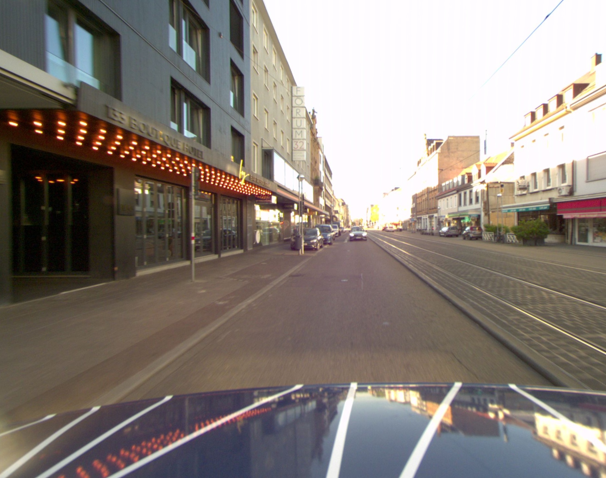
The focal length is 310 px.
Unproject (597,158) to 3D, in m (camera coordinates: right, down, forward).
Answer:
(20.29, -5.53, 17.94)

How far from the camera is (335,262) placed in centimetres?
1421

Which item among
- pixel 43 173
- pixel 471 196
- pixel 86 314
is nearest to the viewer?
pixel 86 314

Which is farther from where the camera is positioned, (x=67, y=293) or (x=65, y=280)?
(x=65, y=280)

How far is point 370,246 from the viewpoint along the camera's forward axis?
935 inches

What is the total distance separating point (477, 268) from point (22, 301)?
12.5 metres

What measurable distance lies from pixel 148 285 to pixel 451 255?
43.3ft

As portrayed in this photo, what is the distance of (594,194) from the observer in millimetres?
18095

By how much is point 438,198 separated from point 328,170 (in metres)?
28.0

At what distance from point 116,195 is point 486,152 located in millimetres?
65773

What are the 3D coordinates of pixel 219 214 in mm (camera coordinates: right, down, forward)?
(-3695, -1148, 15182)

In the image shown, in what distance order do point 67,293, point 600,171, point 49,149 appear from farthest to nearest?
point 600,171 → point 67,293 → point 49,149

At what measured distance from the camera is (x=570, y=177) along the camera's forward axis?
2039cm

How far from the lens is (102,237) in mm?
9132

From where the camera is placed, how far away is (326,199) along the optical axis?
6765 cm

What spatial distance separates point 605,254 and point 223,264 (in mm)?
20472

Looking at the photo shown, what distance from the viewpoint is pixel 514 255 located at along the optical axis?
51.6 ft

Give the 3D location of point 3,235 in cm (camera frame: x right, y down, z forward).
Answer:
(-527, -8, 657)

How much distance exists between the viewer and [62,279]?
9553 millimetres

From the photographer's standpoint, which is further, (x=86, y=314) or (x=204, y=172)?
(x=204, y=172)

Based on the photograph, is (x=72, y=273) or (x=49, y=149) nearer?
(x=49, y=149)

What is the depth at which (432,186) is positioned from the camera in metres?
62.3

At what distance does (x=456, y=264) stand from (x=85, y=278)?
1219 centimetres
